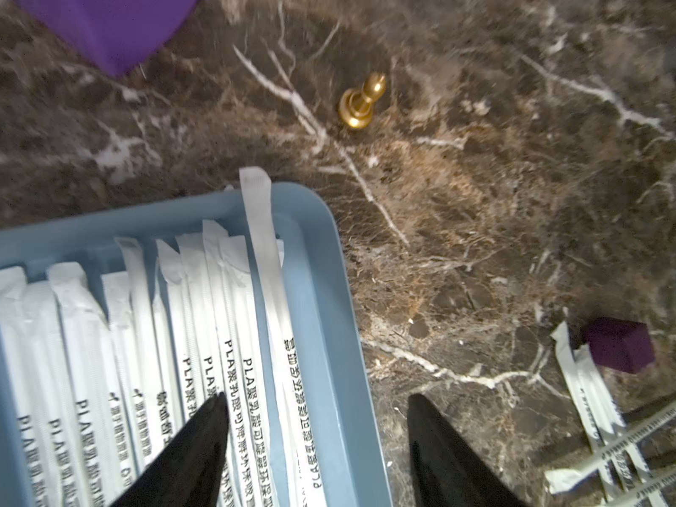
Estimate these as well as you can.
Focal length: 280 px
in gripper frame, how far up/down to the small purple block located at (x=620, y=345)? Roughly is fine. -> Down by 8 centimeters
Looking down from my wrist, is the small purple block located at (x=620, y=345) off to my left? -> No
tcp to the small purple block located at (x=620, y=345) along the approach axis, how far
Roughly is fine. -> 10 centimeters
